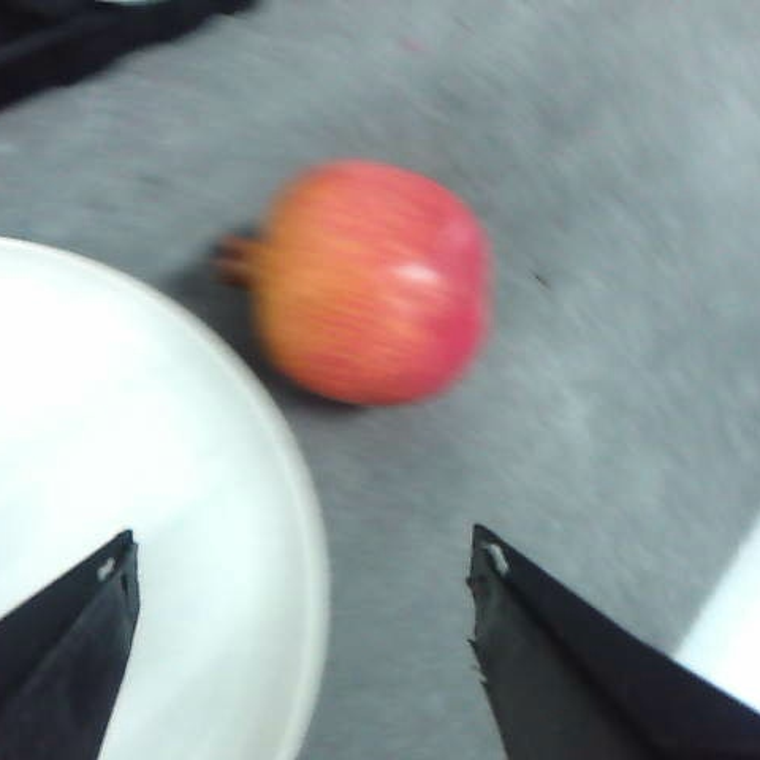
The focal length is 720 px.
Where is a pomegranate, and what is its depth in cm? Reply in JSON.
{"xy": [364, 269], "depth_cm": 20.5}
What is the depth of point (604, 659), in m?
0.085
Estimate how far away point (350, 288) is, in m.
0.205
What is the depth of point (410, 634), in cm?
23.8
